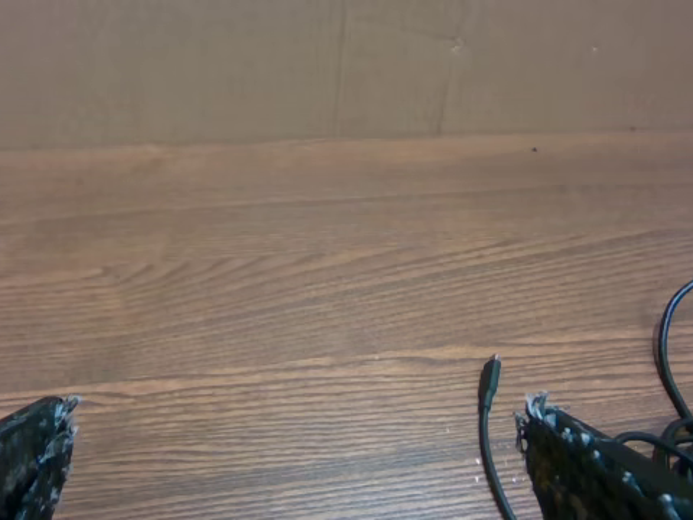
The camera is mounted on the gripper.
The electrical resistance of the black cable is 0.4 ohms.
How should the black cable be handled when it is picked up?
It should be grasped gently and moved without sharp bending or pulling, so that its wires are not strained.

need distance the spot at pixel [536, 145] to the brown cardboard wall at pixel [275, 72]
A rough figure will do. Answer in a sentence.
The estimated distance from the brown cardboard wall at pixel [275, 72] to the spot at pixel [536, 145] is 351 mm.

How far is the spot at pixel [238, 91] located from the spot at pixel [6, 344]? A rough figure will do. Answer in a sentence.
The actual distance between the spot at pixel [238, 91] and the spot at pixel [6, 344] is close to 385 mm.

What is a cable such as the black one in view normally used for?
It is normally used to carry electrical power or data between devices.

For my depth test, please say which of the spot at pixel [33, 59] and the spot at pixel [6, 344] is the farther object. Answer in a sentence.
Between the spot at pixel [33, 59] and the spot at pixel [6, 344], the object deeper in the scene is the spot at pixel [33, 59].

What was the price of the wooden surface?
The photo cannot tell.

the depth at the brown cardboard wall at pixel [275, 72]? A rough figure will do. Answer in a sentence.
Relative to the camera, the brown cardboard wall at pixel [275, 72] sits at a depth of 560 mm.

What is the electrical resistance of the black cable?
The electrical resistance of the black cable is 0.4 ohms.

